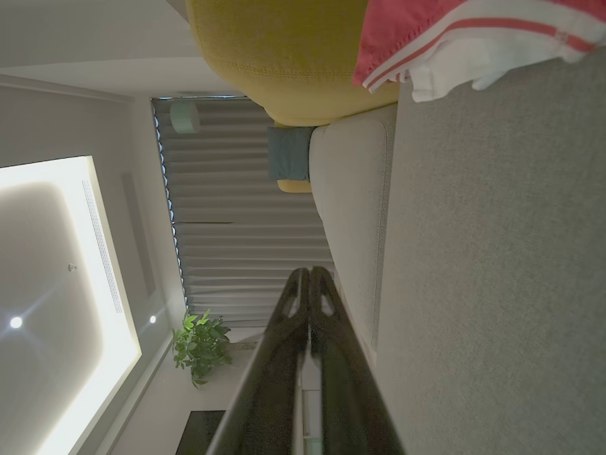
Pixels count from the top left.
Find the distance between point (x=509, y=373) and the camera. About 6.6 in.
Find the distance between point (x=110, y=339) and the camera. About 125.4 in.
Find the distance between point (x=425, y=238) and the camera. About 10.8 in.
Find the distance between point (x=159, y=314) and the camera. About 163.8 in.
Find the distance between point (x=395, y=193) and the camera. About 14.9 in.
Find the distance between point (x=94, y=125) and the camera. About 119.1 in.
